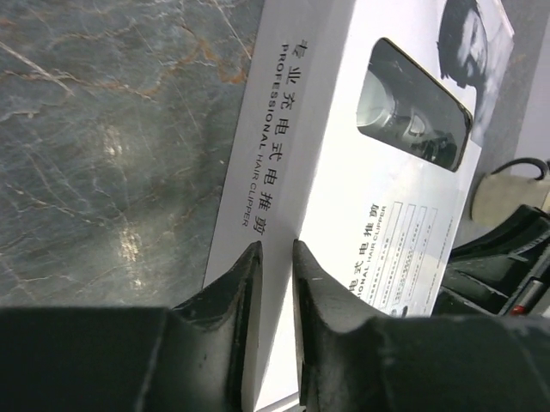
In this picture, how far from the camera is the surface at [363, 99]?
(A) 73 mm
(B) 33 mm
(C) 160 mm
(C)
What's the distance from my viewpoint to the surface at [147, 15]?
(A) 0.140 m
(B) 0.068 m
(A)
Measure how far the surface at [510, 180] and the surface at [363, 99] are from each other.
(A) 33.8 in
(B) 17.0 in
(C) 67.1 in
(B)
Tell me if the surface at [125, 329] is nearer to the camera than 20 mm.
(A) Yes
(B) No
(B)
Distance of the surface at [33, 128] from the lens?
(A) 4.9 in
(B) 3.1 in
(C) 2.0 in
(A)
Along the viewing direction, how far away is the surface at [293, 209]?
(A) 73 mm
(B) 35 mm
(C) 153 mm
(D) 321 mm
(C)
